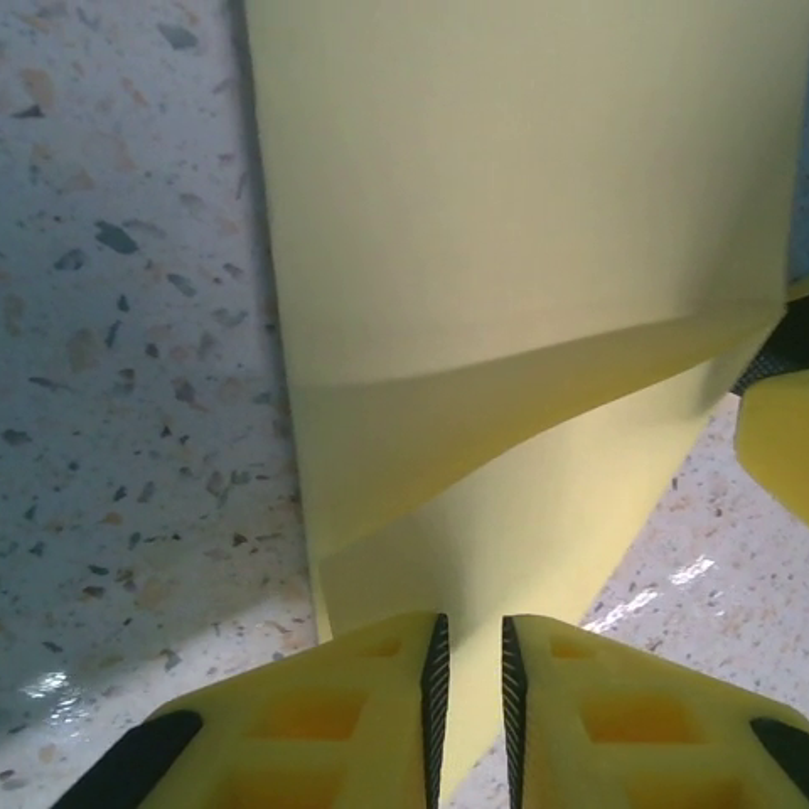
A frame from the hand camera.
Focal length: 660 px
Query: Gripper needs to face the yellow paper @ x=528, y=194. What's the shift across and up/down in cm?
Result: Right: 0.8cm / up: 5.4cm.
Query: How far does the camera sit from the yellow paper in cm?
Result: 11.2cm.
